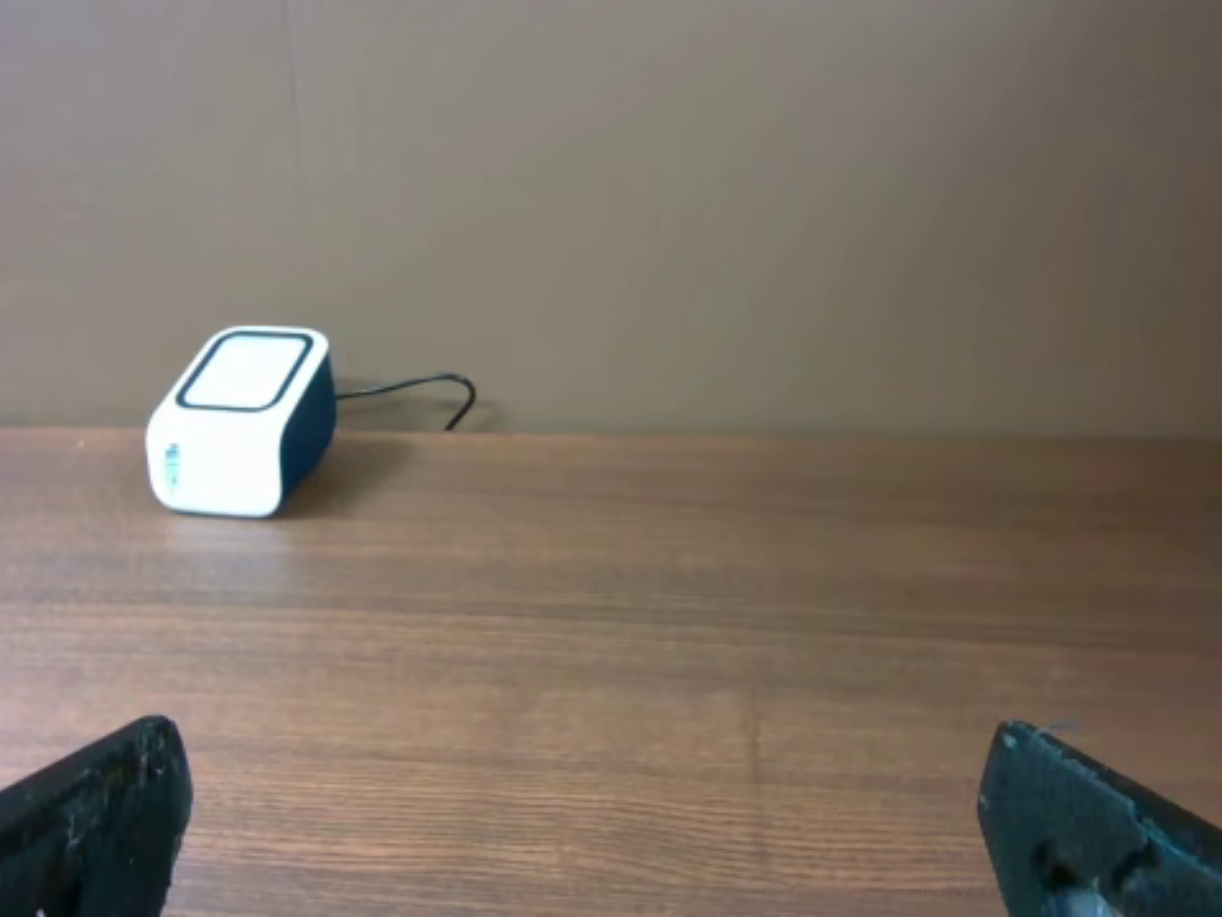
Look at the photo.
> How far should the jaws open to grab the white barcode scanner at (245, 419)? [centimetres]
11.3 centimetres.
